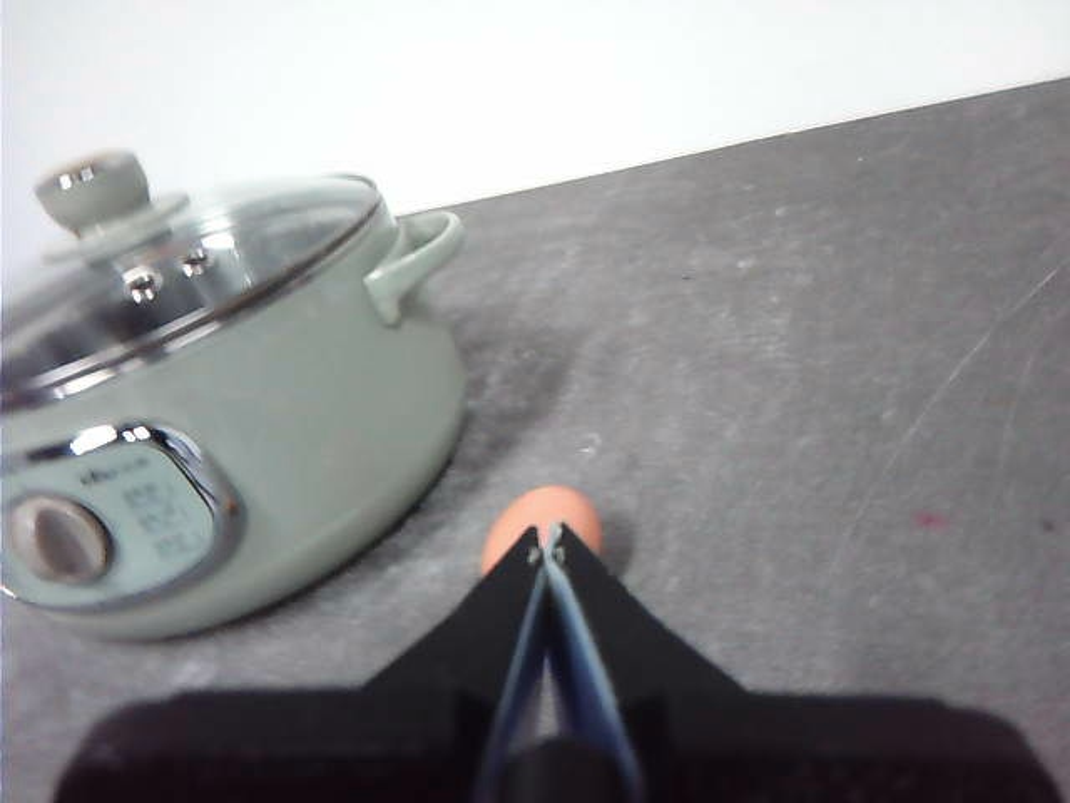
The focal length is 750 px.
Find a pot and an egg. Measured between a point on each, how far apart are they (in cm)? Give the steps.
Pot: pixel (231, 400), depth ~ 29.2 cm
Egg: pixel (547, 506), depth ~ 30.0 cm
Gap across the image ~ 12.9 cm
Depth gap = 30.0 - 29.2 = 0.8 cm
Straight-line distance = sqrt(gap across the image**2 + depth gap**2) = sqrt(12.9**2 + 0.8**2) = 12.9 cm
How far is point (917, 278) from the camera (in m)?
0.43
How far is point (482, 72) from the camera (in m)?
0.78
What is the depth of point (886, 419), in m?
0.34
